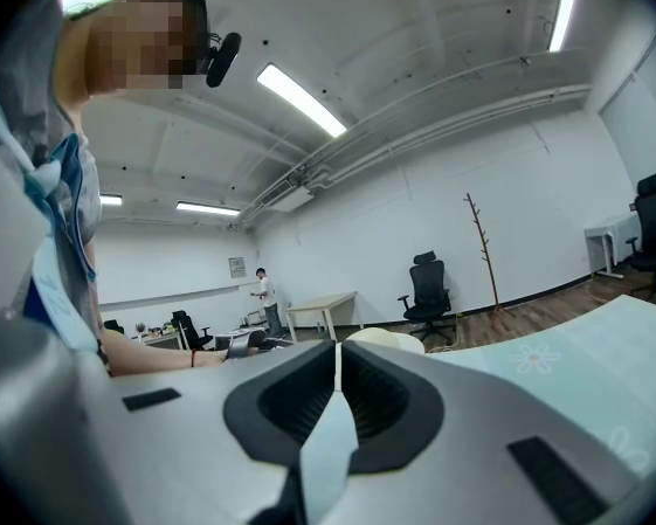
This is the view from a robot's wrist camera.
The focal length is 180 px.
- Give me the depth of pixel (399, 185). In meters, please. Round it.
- That's 2.51 meters.
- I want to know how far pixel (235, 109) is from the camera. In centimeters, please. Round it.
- About 166 centimeters from the camera.
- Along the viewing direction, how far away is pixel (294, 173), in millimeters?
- 2874 millimeters, roughly.
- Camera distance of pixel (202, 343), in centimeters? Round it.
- It's roughly 277 centimeters from the lens.
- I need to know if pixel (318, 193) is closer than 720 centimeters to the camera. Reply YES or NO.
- YES.
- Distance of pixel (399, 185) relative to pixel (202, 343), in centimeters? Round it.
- They're about 440 centimeters apart.
